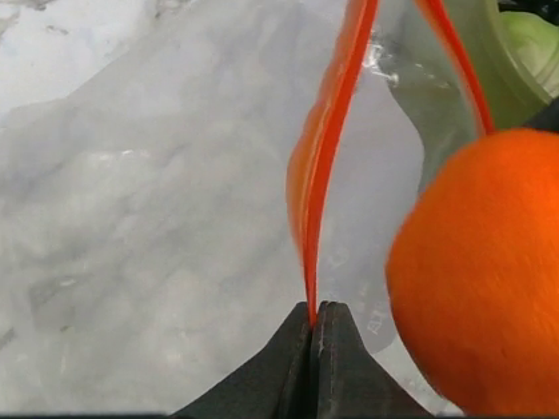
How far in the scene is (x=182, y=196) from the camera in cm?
40.0

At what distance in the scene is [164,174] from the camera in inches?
15.83

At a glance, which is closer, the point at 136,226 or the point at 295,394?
the point at 295,394

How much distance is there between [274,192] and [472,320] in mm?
326

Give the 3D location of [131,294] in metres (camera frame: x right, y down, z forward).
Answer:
(-0.090, 0.053, 0.365)

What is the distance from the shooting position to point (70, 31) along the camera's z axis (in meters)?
0.42

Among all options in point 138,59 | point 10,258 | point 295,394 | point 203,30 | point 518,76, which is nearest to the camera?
point 295,394

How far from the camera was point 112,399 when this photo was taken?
340 mm

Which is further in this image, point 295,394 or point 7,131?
point 7,131

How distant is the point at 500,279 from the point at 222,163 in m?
0.33

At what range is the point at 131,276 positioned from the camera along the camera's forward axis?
369mm

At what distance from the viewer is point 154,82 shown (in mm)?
424

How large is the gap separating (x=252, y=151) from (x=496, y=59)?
185 millimetres

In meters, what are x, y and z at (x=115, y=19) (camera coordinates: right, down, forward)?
(-0.114, -0.134, 0.431)

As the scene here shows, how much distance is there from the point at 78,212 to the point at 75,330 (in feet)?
0.24

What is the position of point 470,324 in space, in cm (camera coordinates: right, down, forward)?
(3.6, 2.2, 10.5)

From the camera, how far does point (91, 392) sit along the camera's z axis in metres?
0.34

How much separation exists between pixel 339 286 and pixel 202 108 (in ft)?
0.53

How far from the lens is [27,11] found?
0.41 m

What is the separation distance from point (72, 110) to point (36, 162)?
43mm

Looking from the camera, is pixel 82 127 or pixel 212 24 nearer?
pixel 82 127

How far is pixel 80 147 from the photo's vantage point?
388mm

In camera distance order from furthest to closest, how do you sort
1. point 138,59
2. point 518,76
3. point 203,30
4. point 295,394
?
point 203,30
point 138,59
point 518,76
point 295,394
